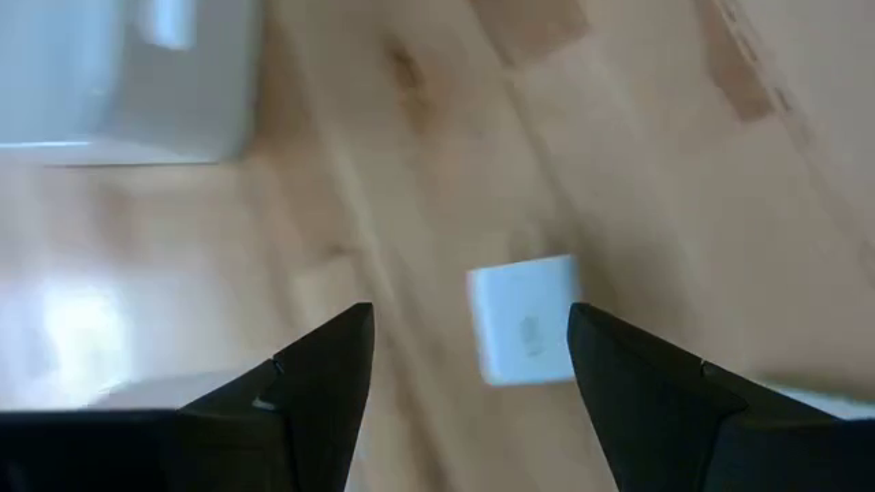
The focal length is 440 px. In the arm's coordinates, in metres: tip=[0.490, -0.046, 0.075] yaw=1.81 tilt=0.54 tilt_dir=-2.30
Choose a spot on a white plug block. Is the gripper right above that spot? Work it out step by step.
White plug block: at (524, 294)
Spot straight below the gripper: (518, 314)
Gap right in the picture ≈ 0.003 m
Gap up in the picture ≈ 0.007 m
Picture right, in the arm's axes = (cos(yaw), sin(yaw)) = (cos(1.81), sin(1.81)) = (-0.237, 0.972)
Picture up, in the arm's axes = (-sin(yaw), cos(yaw)) = (-0.972, -0.237)
Move = gap right × picture right + gap up × picture up = 0.003 × (-0.237, 0.972) + 0.007 × (-0.972, -0.237) = (-0.008, 0.001) m
Goal = tip + move = (0.490, -0.046) + (-0.008, 0.001) = (0.482, -0.045) m
Length of the move = √((-0.008)² + 0.001²) = 0.008 m
Lined up (within 0.02 m)? 0.008 < 0.02, so yes
